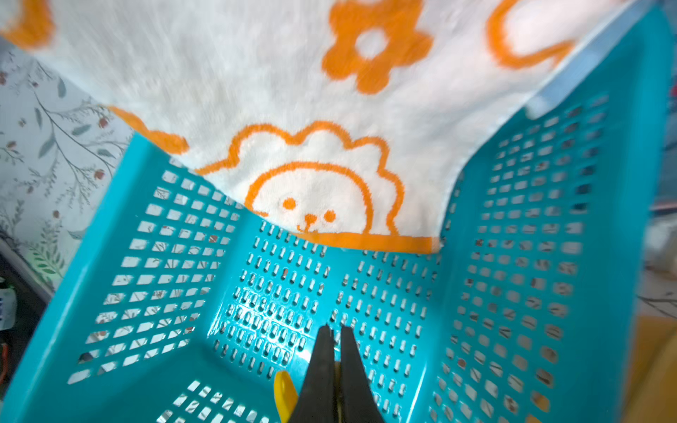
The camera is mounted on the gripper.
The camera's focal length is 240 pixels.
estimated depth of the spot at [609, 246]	111 mm
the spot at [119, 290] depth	142 mm
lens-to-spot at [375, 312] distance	209 mm
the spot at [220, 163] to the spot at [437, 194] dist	165 mm
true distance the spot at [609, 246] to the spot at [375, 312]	152 mm
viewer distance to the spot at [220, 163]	149 mm
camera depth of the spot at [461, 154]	170 mm
